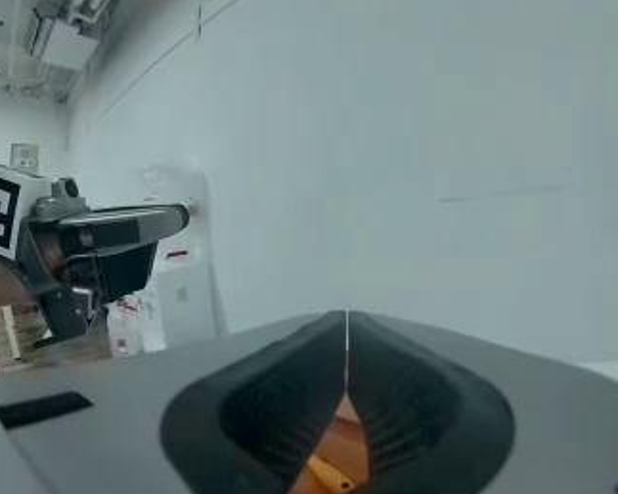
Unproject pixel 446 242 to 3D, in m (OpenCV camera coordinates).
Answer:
(0.368, -0.001, 0.734)

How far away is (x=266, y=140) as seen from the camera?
107.8 centimetres

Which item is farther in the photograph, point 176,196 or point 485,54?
point 176,196

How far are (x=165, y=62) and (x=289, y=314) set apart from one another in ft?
5.626

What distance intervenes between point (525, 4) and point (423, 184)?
58.3cm

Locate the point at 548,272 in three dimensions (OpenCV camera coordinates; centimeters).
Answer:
(57.7, 9.7, 58.6)

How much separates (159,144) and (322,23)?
1.294 metres

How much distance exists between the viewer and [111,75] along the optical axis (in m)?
2.304

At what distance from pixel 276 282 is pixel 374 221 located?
19.42 inches

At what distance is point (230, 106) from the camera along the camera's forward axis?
46.78 inches

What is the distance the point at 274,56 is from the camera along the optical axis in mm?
989

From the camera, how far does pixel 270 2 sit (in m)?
0.961

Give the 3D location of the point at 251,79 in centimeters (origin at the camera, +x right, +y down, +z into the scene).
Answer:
(-26.5, -68.8, 108.6)

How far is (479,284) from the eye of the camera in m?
0.701

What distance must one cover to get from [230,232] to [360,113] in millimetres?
780

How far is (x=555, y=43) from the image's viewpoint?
43.3cm

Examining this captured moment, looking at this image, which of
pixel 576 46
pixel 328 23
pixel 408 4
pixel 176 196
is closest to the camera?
pixel 576 46

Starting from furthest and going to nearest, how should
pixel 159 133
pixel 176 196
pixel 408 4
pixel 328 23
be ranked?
pixel 159 133
pixel 176 196
pixel 328 23
pixel 408 4

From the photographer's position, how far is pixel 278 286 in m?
1.162

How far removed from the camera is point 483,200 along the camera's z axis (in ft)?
2.136

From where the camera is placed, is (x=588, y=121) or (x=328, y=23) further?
(x=328, y=23)

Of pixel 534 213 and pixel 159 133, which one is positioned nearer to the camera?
pixel 534 213

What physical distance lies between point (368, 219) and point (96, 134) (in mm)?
3218
